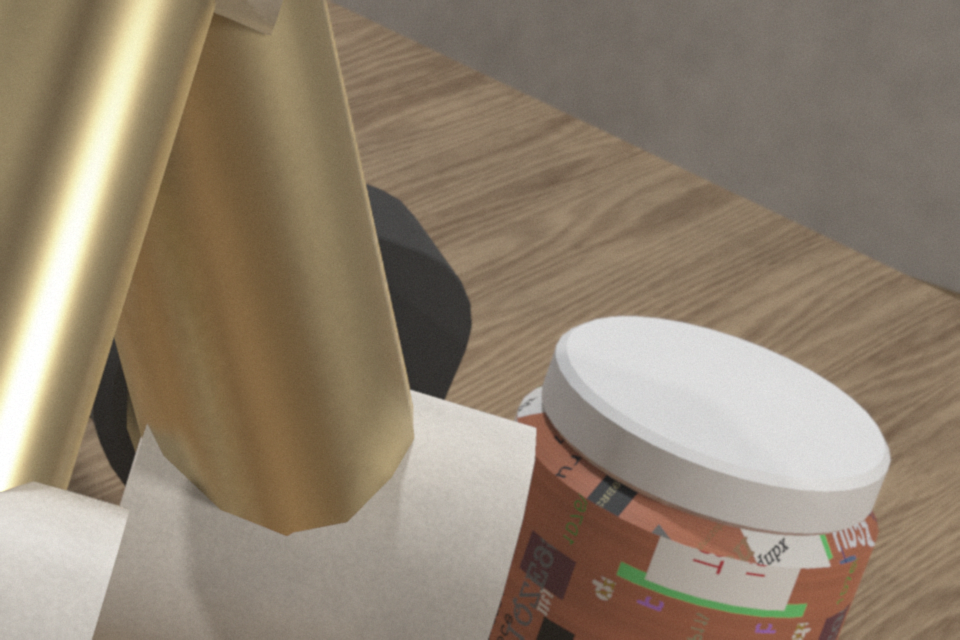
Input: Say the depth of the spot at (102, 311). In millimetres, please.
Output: 466 millimetres.
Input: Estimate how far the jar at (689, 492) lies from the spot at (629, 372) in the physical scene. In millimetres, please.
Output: 41 millimetres.
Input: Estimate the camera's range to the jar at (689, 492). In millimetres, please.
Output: 830 millimetres.
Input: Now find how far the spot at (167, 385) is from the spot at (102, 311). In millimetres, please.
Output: 69 millimetres.
